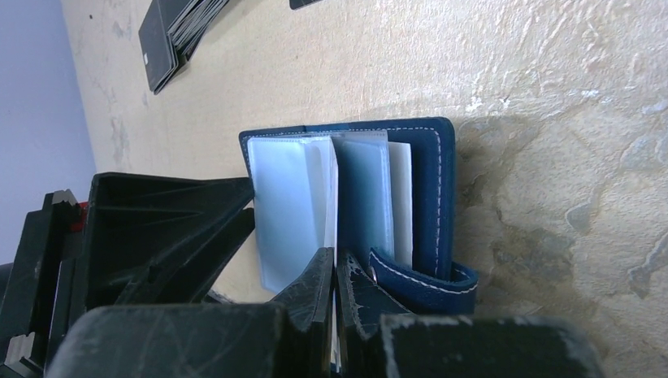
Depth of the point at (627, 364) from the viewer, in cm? 9.7 centimeters
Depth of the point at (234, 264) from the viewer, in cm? 27.6 centimeters
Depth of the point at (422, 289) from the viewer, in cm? 10.7 centimeters
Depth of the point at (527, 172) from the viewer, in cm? 10.8 centimeters
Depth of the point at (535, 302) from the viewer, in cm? 11.3 centimeters
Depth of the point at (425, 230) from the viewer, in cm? 11.8 centimeters
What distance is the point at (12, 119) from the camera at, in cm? 59.6 centimeters
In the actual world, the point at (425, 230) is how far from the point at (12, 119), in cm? 75.4 centimeters
